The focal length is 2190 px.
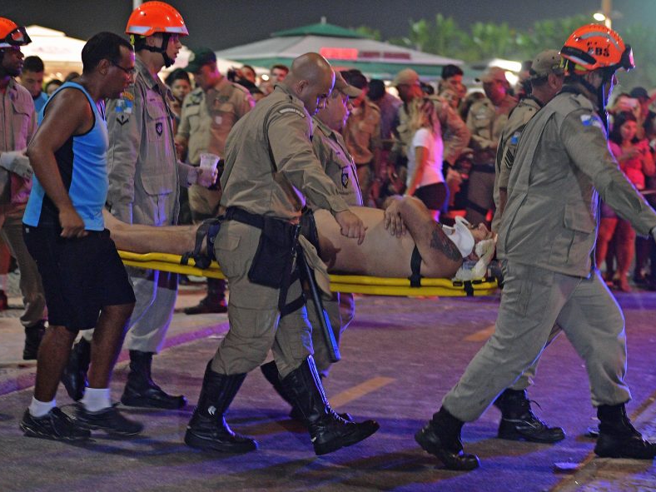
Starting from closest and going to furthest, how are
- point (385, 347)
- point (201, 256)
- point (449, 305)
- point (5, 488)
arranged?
point (5, 488)
point (201, 256)
point (385, 347)
point (449, 305)

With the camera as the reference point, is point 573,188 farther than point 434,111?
No

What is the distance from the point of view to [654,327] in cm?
2012

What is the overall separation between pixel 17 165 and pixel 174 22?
5.48 feet

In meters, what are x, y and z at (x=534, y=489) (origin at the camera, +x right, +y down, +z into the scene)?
(0.97, 1.14, 10.33)

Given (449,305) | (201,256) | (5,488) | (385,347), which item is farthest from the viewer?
(449,305)

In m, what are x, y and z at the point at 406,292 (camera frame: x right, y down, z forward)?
(0.43, 0.26, 12.05)

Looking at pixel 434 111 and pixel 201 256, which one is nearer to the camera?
pixel 201 256

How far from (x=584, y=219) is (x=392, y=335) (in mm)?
8141

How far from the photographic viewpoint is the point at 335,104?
13.8 m

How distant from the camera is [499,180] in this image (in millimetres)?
13406

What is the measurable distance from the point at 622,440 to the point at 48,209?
10.4ft

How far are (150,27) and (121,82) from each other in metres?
1.68

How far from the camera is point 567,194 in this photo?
34.9 feet

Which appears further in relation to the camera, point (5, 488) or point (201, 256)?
point (201, 256)

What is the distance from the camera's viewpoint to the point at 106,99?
1186cm

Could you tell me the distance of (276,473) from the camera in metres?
10.6

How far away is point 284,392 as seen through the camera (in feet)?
39.5

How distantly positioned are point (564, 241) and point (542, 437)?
1745mm

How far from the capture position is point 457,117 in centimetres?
2456

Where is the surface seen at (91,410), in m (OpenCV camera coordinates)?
(-1.26, 0.88, 11.70)

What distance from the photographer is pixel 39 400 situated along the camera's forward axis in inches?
449

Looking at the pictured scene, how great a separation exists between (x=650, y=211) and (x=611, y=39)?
1.27m
